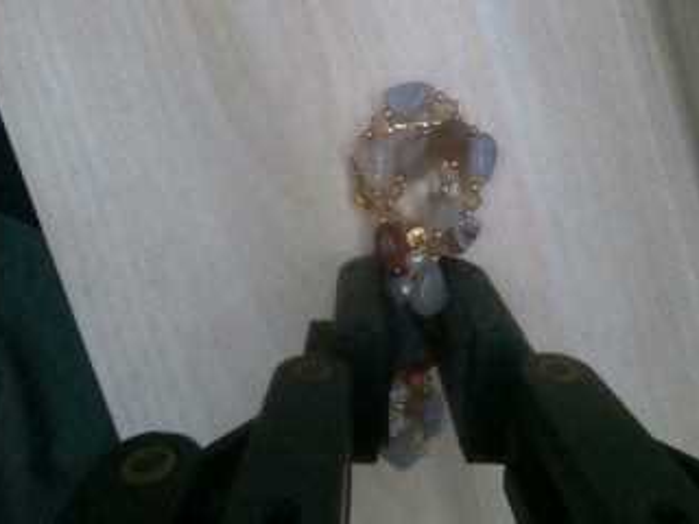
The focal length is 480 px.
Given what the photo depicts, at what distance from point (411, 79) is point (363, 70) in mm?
11

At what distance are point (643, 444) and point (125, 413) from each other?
0.109 metres

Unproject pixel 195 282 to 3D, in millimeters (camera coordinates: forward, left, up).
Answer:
(112, 36, -5)

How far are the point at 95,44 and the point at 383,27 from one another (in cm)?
6.5

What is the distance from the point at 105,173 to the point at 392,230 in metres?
0.069

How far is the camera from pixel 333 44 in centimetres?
10.6

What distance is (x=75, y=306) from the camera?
11.3cm

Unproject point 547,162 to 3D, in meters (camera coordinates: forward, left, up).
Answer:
(0.107, -0.045, 0.023)

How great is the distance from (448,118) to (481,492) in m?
0.090

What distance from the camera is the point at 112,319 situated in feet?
0.372

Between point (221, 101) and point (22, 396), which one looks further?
point (22, 396)

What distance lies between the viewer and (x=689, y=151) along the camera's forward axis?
0.347ft

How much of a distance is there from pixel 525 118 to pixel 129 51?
0.090 m

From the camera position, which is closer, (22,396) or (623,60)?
(623,60)

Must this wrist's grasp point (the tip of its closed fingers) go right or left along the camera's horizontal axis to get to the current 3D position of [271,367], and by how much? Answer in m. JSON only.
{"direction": "left", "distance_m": 0.030}

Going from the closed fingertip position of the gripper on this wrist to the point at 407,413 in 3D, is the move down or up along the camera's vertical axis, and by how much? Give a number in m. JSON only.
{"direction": "down", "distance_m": 0.022}

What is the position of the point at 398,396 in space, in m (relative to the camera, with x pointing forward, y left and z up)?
(0.089, -0.009, -0.025)

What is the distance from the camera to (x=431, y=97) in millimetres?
104

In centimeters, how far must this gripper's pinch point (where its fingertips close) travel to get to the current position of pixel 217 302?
4.3

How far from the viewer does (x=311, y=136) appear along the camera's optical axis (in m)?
0.108

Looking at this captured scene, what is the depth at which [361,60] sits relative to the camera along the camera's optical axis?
0.347 feet

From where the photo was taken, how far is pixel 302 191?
4.29 inches

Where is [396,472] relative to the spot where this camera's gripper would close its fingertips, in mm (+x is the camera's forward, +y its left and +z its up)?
(2, 0, -44)

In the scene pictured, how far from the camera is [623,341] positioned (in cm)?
11.1
